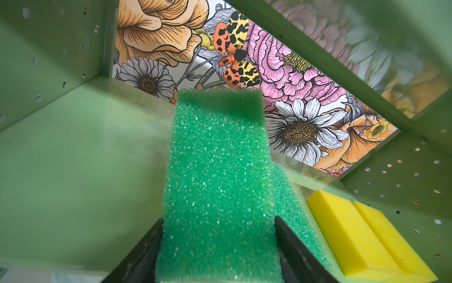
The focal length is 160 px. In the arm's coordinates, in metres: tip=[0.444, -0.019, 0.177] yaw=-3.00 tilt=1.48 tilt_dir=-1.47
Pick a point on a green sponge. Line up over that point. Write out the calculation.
Green sponge: at (218, 159)
Spot straight below the gripper: (219, 228)
Error right in the image ≈ -0.014 m
Error up in the image ≈ 0.023 m
Image right, in the arm's axes = (cos(yaw), sin(yaw)) = (cos(-3.00), sin(-3.00)) = (-0.990, -0.141)
Image up, in the arm's axes = (-sin(yaw), cos(yaw)) = (0.141, -0.990)
Move = error right × image right + error up × image up = -0.014 × (-0.990, -0.141) + 0.023 × (0.141, -0.990) = (0.017, -0.021) m
Goal = tip + move = (0.444, -0.019) + (0.017, -0.021) = (0.461, -0.040) m
Length of the move = √(0.017² + (-0.021)²) = 0.027 m
Lined up before the move (within 0.02 m)? 0.027 ≥ 0.02, so no
